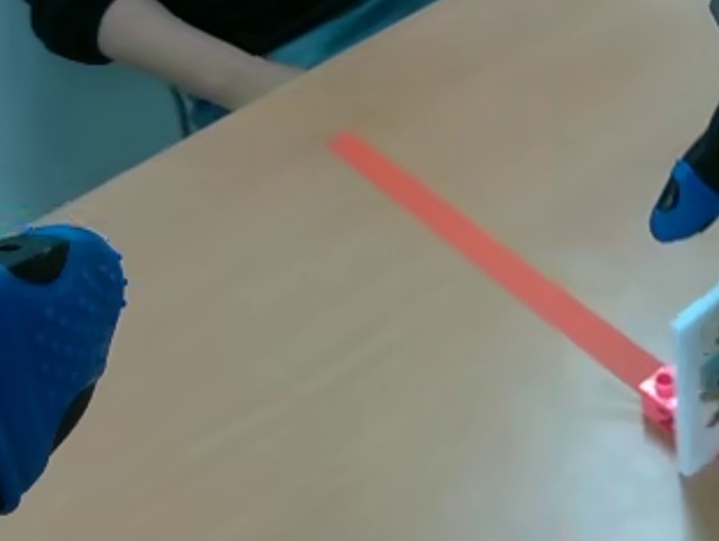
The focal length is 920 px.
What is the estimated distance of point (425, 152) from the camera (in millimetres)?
576

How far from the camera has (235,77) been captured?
906mm

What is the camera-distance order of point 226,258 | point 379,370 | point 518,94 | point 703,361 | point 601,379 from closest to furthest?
point 703,361 → point 601,379 → point 379,370 → point 226,258 → point 518,94

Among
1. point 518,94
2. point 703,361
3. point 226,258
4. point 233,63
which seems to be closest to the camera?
point 703,361

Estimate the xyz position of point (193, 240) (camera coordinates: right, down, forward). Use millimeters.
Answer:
(-103, -19, 575)

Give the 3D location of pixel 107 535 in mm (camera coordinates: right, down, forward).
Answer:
(-115, 121, 430)

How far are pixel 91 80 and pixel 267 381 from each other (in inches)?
28.35

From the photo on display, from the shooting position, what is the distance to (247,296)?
52.3 cm

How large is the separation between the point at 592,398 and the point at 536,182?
0.160m

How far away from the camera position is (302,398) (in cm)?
45.7

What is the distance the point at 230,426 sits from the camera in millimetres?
457

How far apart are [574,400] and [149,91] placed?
0.856 m

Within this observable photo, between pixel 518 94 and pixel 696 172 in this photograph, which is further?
pixel 518 94

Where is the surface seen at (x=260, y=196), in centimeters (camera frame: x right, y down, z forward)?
(-6.3, -4.8, 58.9)

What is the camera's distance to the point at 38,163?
1.068 metres

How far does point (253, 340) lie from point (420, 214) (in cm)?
12.2

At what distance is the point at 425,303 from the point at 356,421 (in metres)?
0.078

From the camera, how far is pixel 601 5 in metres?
0.647

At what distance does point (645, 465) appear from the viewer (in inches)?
14.89

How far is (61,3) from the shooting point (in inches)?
34.27

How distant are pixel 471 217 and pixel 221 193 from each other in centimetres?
17.6

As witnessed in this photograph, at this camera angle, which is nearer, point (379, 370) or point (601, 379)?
point (601, 379)

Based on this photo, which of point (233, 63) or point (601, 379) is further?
point (233, 63)
